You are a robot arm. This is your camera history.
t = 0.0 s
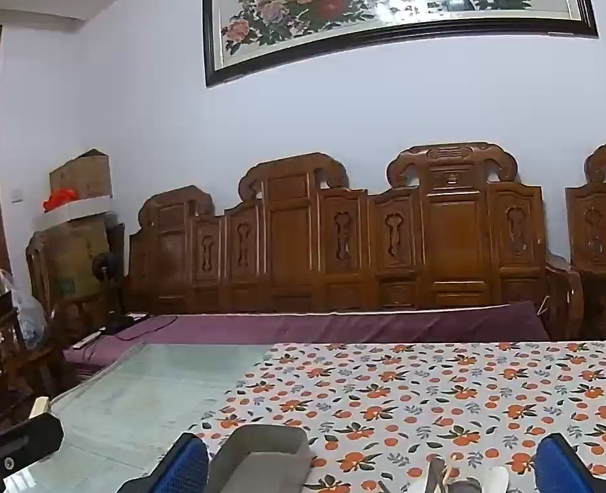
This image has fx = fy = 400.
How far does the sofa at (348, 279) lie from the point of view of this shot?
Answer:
It's roughly 1.7 meters from the lens.
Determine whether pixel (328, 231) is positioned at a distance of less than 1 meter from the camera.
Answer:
no
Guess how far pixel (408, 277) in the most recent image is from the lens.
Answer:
About 1.6 meters from the camera.
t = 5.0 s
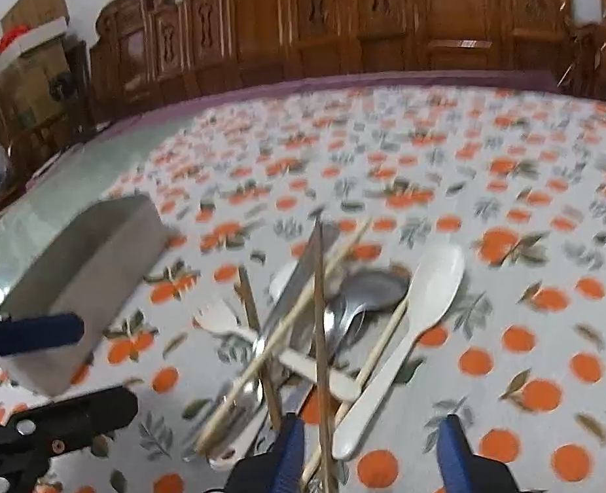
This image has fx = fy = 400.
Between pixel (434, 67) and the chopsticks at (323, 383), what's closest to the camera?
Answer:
It looks like the chopsticks at (323, 383) is nearer.
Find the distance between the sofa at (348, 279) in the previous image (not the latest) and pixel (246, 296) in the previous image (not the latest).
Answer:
The distance is about 0.5 meters.
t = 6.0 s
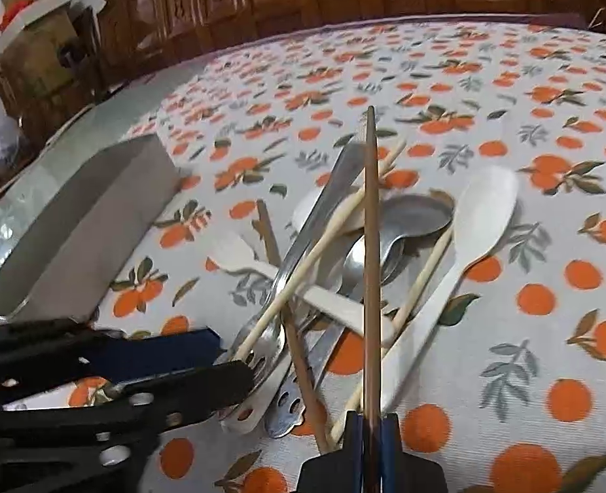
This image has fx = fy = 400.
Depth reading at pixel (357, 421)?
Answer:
Close to 0.1 meters.
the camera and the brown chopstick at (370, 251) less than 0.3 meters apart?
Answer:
yes
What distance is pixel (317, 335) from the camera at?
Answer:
0.2 meters or so.
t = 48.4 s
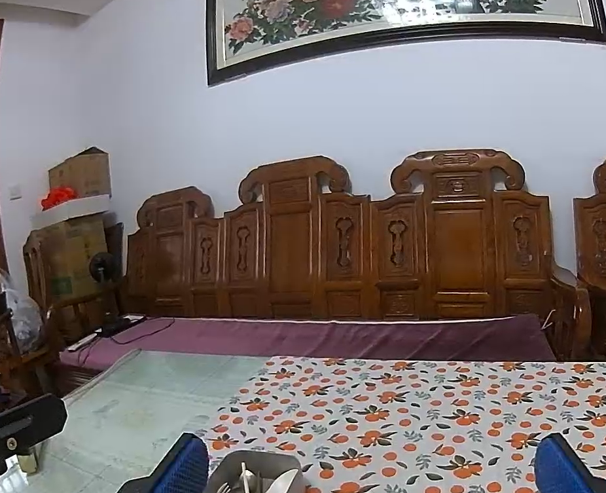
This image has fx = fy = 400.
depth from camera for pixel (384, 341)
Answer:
It's 1.3 meters away.
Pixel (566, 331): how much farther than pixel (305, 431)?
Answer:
by 0.3 meters
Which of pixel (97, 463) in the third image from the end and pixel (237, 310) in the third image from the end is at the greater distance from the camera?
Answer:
pixel (237, 310) in the third image from the end
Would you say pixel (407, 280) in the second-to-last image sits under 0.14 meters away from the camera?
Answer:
no
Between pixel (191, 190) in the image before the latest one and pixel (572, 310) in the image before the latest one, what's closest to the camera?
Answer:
Closer: pixel (572, 310) in the image before the latest one
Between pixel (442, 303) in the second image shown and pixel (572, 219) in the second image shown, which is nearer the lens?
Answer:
Pixel (442, 303) in the second image shown, it seems.
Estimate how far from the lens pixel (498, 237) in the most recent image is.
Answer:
It's roughly 1.4 meters from the lens.
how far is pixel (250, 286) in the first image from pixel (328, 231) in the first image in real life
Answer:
Around 0.4 meters, point to point.
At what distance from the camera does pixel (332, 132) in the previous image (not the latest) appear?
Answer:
0.3 meters.
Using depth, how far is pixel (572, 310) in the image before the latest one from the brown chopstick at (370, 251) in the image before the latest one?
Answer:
They're about 0.1 meters apart.
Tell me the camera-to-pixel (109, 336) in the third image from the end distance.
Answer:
Pixel (109, 336) in the third image from the end sits about 0.3 meters away.
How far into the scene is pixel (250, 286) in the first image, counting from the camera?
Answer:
About 1.9 meters.
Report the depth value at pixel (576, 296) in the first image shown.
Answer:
0.8 meters or so.
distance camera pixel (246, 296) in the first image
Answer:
Roughly 1.9 meters.
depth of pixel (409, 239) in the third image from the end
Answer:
0.3 meters.
